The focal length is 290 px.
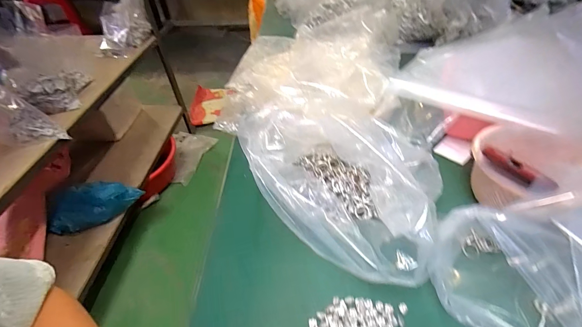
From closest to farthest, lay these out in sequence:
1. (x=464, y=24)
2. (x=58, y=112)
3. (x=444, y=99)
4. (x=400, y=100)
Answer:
(x=444, y=99) < (x=400, y=100) < (x=464, y=24) < (x=58, y=112)

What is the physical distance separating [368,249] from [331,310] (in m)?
0.085

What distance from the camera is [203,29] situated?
2615 millimetres

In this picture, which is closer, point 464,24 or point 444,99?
point 444,99

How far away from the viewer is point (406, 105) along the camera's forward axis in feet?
1.774

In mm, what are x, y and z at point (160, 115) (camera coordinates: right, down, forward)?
(-665, -245, 1492)

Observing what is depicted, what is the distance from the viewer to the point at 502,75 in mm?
492

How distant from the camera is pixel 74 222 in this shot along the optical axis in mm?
1015

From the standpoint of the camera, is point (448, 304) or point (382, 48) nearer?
point (448, 304)

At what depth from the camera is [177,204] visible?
1.403 metres

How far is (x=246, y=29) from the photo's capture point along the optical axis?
2.515 m

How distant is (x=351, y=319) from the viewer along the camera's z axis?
1.066 ft

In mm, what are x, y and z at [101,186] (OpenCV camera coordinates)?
(-686, 84, 1057)

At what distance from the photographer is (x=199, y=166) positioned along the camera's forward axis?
5.091ft

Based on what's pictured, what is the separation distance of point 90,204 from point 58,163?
37.7cm

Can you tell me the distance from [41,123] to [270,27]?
0.735 metres

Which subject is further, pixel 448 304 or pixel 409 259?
pixel 448 304

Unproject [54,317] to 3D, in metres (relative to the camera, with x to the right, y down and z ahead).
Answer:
(-0.224, 0.146, 0.276)

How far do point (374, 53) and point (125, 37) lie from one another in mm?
1058

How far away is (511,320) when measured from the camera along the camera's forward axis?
303 millimetres

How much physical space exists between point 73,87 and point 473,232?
113.3 cm

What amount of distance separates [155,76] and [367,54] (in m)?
2.011

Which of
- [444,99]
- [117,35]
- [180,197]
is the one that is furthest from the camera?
[180,197]
